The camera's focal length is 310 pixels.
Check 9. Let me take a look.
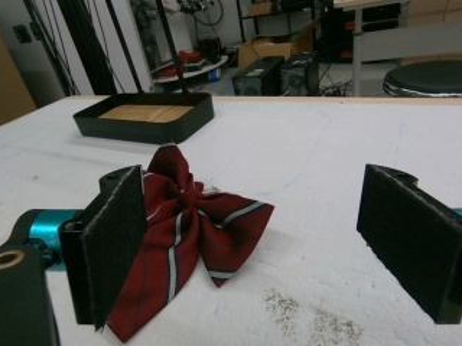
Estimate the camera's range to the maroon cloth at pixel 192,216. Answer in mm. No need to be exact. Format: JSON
{"result_mm": 216}
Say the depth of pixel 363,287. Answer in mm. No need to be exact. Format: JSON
{"result_mm": 174}
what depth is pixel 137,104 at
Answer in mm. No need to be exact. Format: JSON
{"result_mm": 502}
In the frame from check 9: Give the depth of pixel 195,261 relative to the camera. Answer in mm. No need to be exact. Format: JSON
{"result_mm": 205}
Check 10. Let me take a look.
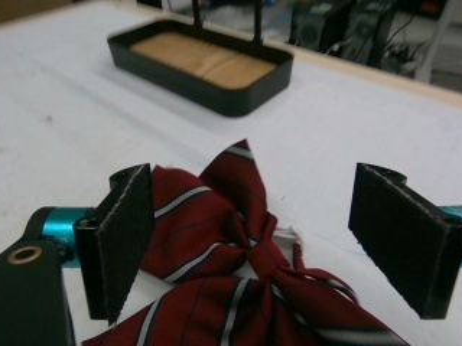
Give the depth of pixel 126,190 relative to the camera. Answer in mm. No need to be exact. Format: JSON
{"result_mm": 76}
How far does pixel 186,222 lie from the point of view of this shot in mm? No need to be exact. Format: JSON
{"result_mm": 168}
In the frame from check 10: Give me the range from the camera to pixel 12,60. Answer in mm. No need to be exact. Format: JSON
{"result_mm": 385}
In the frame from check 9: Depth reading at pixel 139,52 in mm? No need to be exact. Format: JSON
{"result_mm": 2408}
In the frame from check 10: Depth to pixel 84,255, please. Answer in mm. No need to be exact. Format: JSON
{"result_mm": 61}
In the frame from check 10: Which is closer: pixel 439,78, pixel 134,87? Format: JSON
{"result": "pixel 134,87"}
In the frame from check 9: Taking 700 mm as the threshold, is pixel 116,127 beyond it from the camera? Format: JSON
{"result": false}
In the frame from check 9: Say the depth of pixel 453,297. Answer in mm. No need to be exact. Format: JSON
{"result_mm": 69}
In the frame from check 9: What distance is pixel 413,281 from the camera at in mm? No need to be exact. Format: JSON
{"result_mm": 79}
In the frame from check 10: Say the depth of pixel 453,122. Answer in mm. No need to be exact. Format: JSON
{"result_mm": 273}
